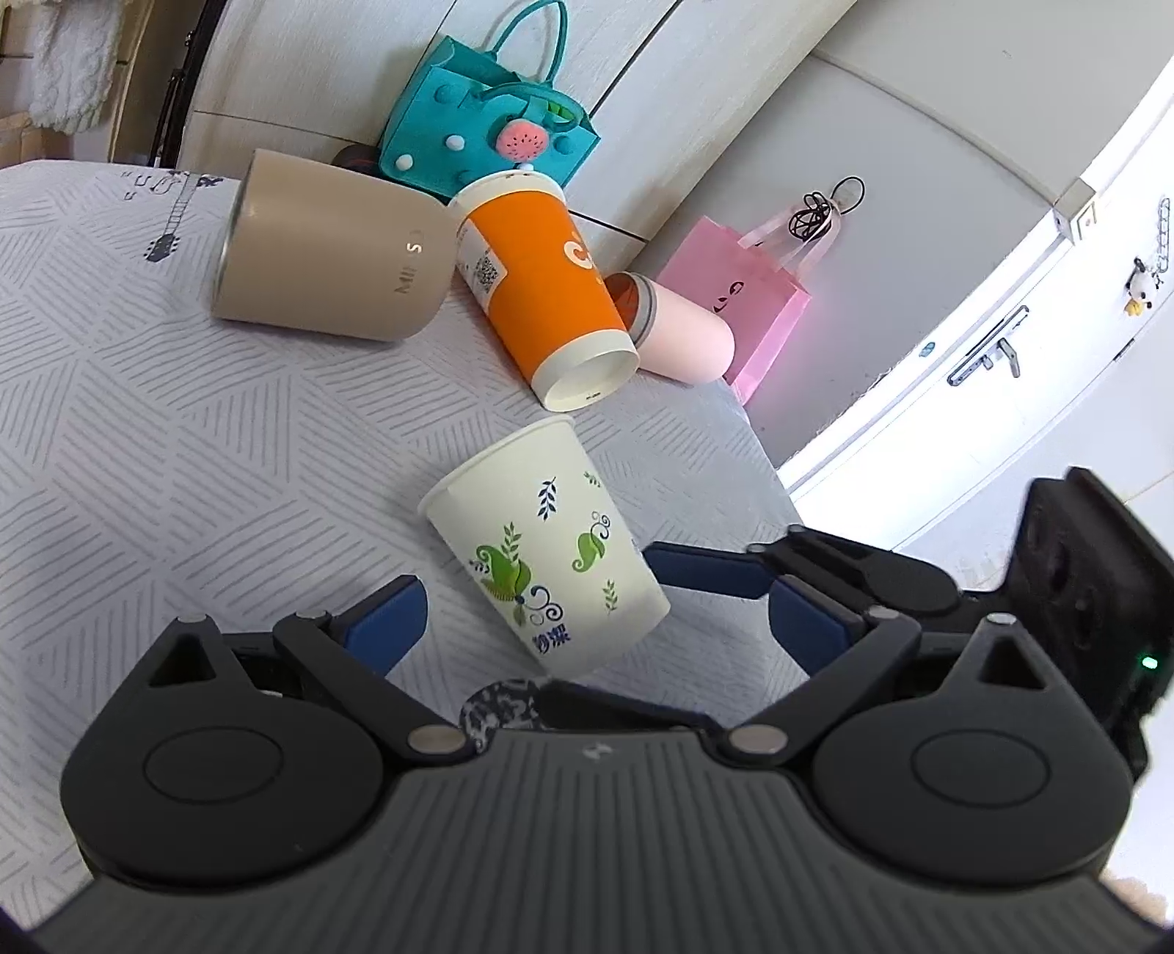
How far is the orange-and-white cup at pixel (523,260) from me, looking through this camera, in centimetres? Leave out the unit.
28.5
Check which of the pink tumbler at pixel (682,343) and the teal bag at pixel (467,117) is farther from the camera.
teal bag
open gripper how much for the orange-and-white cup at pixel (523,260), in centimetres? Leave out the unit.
6.7
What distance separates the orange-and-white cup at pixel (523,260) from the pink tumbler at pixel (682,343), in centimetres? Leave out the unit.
14.3
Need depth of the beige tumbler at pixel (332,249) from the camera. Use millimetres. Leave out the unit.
189
